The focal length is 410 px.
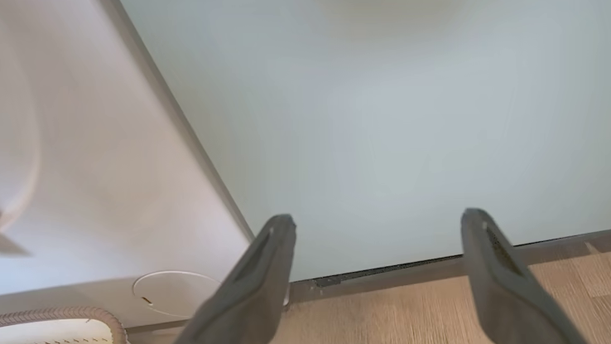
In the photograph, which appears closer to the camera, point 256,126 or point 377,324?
point 256,126

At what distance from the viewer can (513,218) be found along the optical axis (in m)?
0.40

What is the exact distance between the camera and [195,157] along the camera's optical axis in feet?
1.18

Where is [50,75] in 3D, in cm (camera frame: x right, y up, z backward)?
(-17.4, 6.6, -30.9)

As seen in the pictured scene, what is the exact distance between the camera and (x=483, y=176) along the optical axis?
36.2cm

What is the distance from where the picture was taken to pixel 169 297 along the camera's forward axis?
51.4 centimetres

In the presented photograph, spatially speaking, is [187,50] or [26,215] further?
[26,215]

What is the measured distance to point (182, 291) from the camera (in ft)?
1.66

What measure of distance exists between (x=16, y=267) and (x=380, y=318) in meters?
0.41

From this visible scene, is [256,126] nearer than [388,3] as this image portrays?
No

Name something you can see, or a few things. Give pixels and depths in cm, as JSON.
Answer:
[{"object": "washer", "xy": [67, 190], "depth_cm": 38.9}]

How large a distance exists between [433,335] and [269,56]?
1.252 ft

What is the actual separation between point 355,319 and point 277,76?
352 mm

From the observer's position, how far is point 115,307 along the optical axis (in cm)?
53.3

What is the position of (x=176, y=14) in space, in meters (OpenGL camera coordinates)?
(-0.080, 0.099, -0.272)

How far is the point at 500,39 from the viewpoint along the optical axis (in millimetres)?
269

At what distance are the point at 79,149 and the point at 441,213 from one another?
32.4cm

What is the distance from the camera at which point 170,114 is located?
32.9 cm
